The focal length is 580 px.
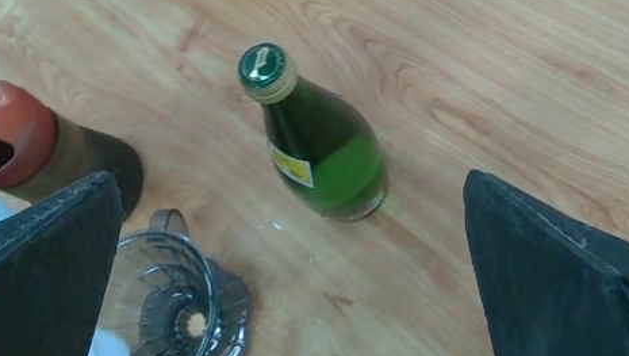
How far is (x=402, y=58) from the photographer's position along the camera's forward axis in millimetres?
469

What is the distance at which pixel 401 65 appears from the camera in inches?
18.41

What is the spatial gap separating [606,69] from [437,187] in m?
0.149

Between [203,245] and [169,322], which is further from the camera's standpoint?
[203,245]

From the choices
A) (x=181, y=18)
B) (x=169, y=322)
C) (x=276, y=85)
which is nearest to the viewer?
(x=276, y=85)

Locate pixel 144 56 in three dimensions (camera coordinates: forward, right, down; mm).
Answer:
(548, -165, -118)

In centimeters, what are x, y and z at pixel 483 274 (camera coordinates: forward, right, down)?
(13.9, 3.9, 2.2)

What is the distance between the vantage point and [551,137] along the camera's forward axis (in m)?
0.415

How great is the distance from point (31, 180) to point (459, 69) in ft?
1.075

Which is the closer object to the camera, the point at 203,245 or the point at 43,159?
the point at 43,159

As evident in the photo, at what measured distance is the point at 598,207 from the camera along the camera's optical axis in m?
0.392

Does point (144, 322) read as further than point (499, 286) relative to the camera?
Yes

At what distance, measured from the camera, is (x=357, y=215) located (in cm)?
41.7

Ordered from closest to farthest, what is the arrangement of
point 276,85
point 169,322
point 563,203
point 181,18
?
point 276,85 → point 563,203 → point 169,322 → point 181,18

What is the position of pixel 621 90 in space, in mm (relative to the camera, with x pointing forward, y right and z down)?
(412, 217, -63)

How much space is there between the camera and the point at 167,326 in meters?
0.433

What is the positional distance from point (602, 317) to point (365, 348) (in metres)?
0.333

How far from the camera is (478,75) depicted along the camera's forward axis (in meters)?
0.446

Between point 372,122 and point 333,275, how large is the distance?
122 mm

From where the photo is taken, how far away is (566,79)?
42.5 cm

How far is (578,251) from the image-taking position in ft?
0.313

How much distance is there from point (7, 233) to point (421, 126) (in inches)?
14.70

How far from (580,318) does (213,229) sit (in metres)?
0.393
